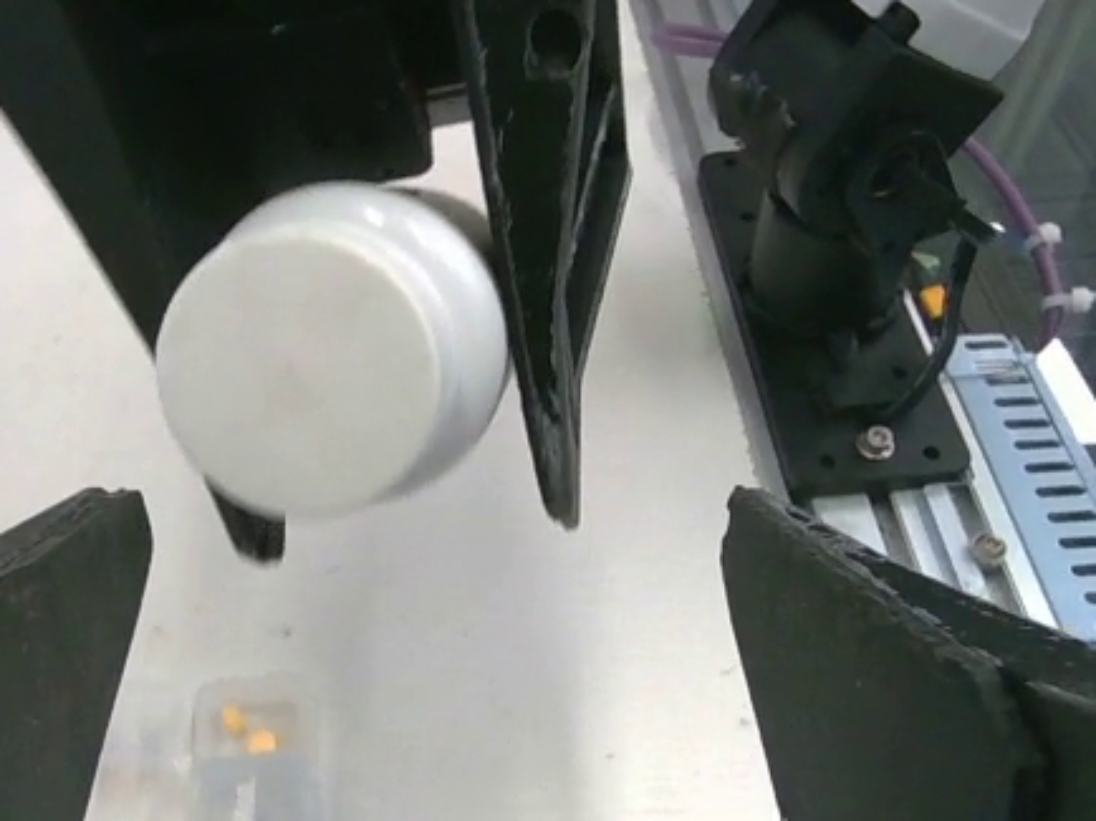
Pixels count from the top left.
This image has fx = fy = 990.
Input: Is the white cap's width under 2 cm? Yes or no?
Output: No
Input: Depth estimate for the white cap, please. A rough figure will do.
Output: 13 cm
